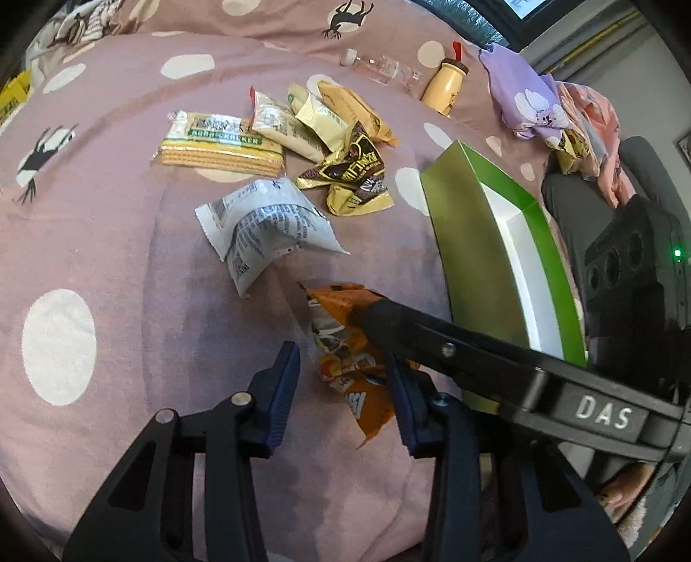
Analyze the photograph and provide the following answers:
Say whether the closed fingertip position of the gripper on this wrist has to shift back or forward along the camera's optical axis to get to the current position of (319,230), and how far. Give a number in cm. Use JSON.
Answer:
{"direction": "forward", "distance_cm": 2.1}

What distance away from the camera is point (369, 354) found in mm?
119

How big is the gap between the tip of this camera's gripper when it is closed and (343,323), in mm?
16

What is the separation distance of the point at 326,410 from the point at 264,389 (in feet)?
0.25

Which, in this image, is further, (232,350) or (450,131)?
(450,131)

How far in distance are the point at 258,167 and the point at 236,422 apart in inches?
7.13

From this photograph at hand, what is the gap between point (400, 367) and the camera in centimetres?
9.5

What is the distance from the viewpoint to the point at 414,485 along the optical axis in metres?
0.15

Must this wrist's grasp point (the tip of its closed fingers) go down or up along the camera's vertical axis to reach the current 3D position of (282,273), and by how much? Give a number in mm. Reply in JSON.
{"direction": "up", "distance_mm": 41}

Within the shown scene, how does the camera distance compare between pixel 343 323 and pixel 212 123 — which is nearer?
pixel 343 323

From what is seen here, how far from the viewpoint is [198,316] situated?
134 millimetres

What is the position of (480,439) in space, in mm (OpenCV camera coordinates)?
(38, 45, 59)

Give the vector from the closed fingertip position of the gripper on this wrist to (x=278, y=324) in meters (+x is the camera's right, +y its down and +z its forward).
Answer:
(-0.041, -0.010, 0.025)

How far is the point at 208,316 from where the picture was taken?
0.14 m

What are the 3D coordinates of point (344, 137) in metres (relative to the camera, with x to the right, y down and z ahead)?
(-0.002, -0.131, 0.213)

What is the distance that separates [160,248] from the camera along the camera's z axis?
0.14 m

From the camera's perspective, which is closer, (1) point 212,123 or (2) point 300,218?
(2) point 300,218

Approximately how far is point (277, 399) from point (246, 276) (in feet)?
0.26

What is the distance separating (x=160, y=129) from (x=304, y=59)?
278 millimetres

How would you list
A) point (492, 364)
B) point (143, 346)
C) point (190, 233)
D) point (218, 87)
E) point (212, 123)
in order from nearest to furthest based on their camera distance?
point (492, 364) < point (143, 346) < point (190, 233) < point (212, 123) < point (218, 87)

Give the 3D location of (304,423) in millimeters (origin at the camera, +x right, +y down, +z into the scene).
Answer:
(-25, 81, 138)

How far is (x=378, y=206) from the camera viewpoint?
0.737 feet

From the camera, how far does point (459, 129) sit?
0.47m

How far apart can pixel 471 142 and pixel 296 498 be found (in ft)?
2.08

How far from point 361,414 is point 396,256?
144 millimetres

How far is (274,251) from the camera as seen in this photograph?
0.496ft

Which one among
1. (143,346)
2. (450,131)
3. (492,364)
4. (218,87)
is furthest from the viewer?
(450,131)
